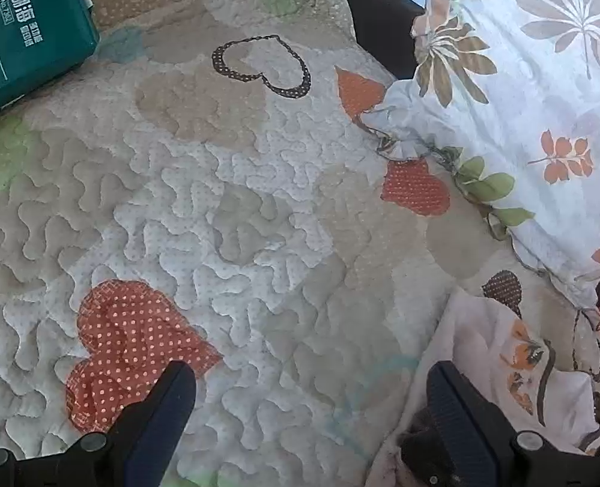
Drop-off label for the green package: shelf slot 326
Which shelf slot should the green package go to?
The green package should go to shelf slot 326.
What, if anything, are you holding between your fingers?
I'm not holding anything between my fingers.
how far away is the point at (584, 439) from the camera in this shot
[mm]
Approx. 281 millimetres
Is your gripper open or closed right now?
It is open.
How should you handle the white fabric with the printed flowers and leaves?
Pinch a fold of the fabric gently and lift it slowly so it doesn't snag or tear.
